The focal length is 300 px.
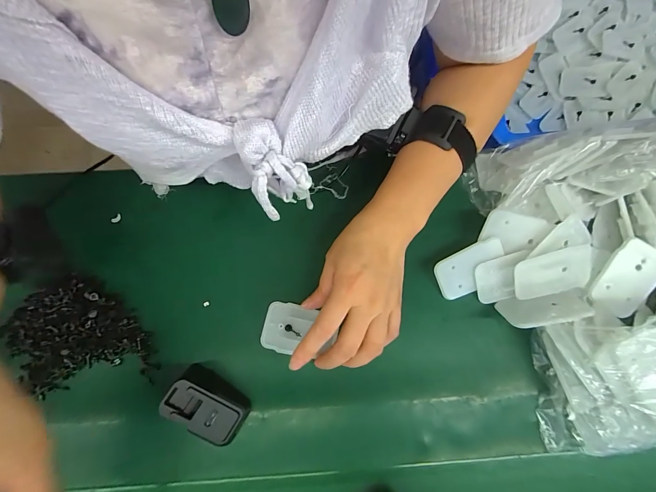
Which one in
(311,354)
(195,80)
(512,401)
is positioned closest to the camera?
(195,80)

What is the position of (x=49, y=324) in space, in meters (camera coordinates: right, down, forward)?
(-0.256, 0.072, 0.279)

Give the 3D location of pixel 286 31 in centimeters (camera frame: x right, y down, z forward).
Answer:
(-2.1, -10.6, 15.0)

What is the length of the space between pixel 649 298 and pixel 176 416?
0.42m

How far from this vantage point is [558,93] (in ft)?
1.54

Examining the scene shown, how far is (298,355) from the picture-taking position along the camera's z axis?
0.24m

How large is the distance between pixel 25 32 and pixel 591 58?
0.65m

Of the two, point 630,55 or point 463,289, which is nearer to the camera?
point 463,289

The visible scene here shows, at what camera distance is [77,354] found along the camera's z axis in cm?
27.7

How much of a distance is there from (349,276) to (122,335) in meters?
0.22

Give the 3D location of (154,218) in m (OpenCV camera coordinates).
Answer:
(-0.184, -0.029, 0.322)

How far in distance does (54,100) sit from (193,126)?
0.07 meters

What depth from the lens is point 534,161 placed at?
0.29 m

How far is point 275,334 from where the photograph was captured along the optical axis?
0.946ft

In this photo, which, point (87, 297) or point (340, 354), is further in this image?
point (87, 297)

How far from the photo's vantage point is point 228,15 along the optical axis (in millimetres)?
144

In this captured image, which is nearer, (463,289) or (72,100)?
(72,100)

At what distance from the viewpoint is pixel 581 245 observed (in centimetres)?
27.4

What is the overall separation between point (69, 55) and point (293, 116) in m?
0.11

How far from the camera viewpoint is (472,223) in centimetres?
31.8

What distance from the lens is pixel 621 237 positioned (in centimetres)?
28.2

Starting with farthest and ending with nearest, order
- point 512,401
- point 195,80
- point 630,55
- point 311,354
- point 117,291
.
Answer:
point 630,55 > point 117,291 > point 512,401 > point 311,354 > point 195,80

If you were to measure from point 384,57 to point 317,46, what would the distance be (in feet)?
0.13
